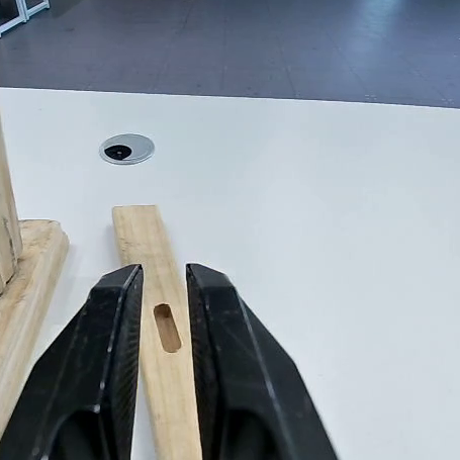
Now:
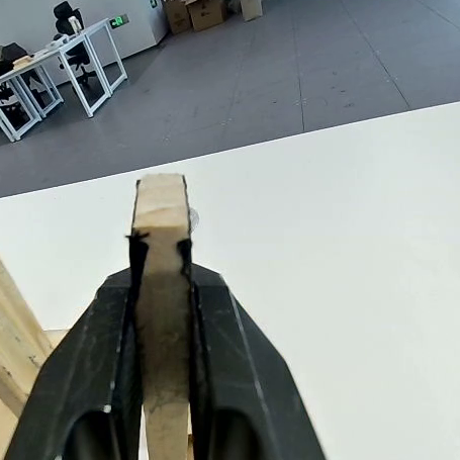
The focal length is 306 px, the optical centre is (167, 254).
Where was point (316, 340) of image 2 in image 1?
[251, 250]
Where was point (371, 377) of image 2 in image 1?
[290, 275]
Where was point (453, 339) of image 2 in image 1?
[344, 255]
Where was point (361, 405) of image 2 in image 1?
[282, 293]
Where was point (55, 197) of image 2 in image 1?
out of view
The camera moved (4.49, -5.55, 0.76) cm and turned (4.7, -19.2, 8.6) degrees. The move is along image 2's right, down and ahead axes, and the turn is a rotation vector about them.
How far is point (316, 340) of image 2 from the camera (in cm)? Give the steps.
In image 1: (251, 250)
Lens distortion: small
With the camera's turn undone = (251, 250) rotated by (-4.7, 19.2, -8.6) degrees = (378, 253)
Shift in y = 253 - 340 = -87 px
Pixels from centre = 253 - 254 = -1 px
Depth = (focal length * move down - pixels from centre * move ahead) / shift = (306 * (-5.55) - (-1) * 0.76) / (-87) = (-1698.3 - (-0.76)) / (-87) = -1697.54 / (-87) = 19.5 cm
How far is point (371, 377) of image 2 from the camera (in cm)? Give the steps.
In image 1: (290, 275)
Lens distortion: small
With the camera's turn undone = (290, 275) rotated by (-4.7, 19.2, -8.6) degrees = (440, 276)
Shift in y = 276 - 377 = -101 px
Pixels from centre = 276 - 254 = 22 px
Depth = (focal length * move down - pixels from centre * move ahead) / shift = (306 * (-5.55) - 22 * 0.76) / (-101) = (-1698.3 - 16.72) / (-101) = -1715.02 / (-101) = 17.0 cm
